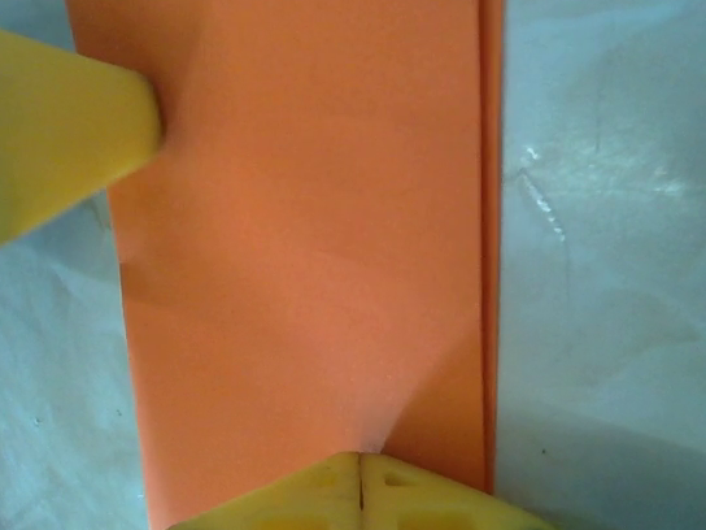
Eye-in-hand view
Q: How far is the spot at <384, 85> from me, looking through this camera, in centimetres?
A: Roughly 7.5 centimetres from the viewpoint.
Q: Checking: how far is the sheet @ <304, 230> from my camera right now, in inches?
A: Roughly 3.5 inches from the viewpoint.
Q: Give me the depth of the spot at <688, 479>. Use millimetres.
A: It's 60 millimetres away.
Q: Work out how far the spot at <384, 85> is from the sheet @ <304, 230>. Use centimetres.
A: I'd say 2.8 centimetres.
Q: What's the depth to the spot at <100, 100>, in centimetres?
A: I'd estimate 8.9 centimetres.
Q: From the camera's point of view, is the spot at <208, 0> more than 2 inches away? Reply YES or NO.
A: YES
